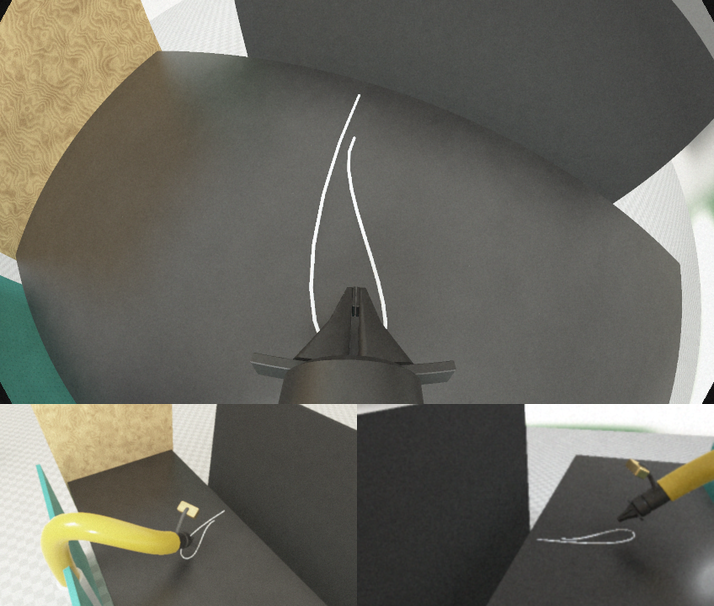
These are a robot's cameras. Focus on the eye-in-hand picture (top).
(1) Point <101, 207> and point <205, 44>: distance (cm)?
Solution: Approx. 219.9 cm
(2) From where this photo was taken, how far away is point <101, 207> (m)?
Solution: Approx. 0.216 m
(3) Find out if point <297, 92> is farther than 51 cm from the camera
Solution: No
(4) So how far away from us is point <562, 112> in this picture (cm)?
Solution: Approx. 47.1 cm
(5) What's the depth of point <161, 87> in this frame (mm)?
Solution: Approx. 326 mm
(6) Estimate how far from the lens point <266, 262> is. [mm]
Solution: Approx. 209 mm
